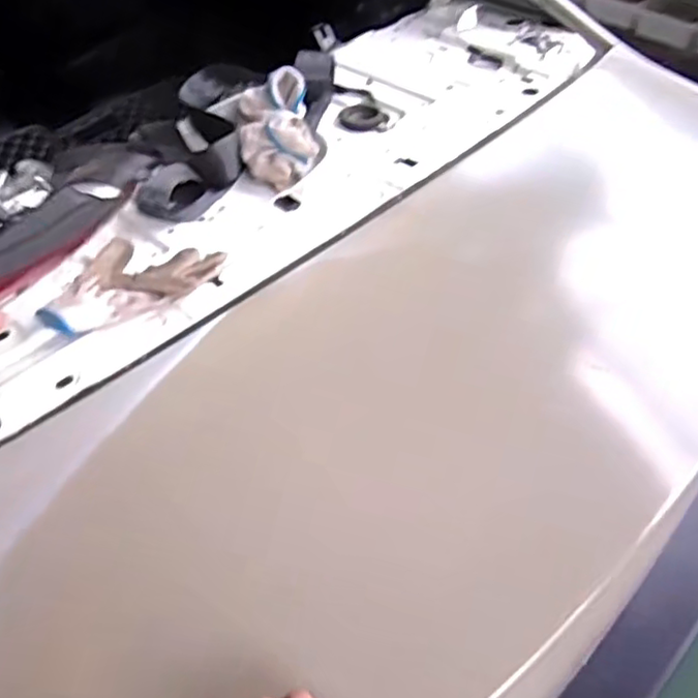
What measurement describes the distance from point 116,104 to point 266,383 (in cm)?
170.7

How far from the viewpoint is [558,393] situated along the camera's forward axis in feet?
1.839

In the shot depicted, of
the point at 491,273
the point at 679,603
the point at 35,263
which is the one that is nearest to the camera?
the point at 35,263

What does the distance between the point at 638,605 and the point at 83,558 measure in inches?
25.74

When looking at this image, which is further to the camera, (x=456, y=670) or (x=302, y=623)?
(x=302, y=623)

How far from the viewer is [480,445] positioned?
0.571 m

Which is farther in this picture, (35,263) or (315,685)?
(315,685)

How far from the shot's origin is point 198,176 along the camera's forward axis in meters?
0.812

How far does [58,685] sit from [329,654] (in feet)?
0.733

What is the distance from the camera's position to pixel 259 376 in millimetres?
609

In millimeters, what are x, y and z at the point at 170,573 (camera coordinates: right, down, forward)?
(-161, 203, 575)

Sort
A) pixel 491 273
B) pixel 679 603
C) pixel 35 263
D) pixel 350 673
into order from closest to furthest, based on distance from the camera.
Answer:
1. pixel 35 263
2. pixel 350 673
3. pixel 491 273
4. pixel 679 603

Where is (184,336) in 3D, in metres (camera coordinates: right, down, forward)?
(-0.152, -0.011, 0.603)

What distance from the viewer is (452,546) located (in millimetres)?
561

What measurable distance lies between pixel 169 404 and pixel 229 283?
6.22 inches

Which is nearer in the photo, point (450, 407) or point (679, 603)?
point (450, 407)

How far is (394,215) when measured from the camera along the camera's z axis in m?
0.692

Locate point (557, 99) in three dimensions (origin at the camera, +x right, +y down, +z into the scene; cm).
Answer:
(28.3, -33.6, 85.9)

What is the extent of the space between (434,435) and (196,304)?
27.4 cm

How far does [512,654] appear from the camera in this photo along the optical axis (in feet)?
1.656

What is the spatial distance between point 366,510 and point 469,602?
0.410ft

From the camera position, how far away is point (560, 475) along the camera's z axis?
1.776ft

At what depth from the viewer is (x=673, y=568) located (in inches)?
31.99
